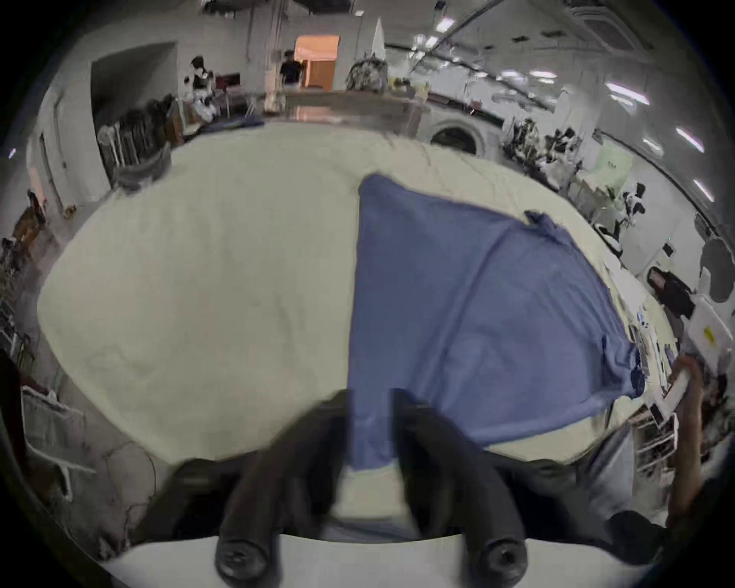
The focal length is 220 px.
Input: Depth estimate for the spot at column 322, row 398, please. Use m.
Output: 0.176 m
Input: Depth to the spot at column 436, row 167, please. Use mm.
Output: 548 mm
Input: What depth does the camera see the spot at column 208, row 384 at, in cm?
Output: 15.4 cm
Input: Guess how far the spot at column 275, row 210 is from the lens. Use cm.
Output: 29.8 cm
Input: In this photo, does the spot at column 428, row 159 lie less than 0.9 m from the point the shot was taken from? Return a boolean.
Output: true
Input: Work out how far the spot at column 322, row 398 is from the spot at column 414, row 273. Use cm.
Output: 18.2 cm
